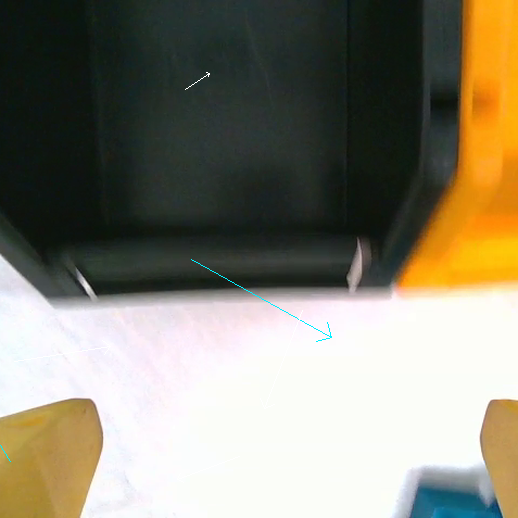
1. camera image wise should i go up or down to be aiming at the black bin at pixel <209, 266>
Needs to go up.
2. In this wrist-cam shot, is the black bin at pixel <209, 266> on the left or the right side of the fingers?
Confirmed: left.
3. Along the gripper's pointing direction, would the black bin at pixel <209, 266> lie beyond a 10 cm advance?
no
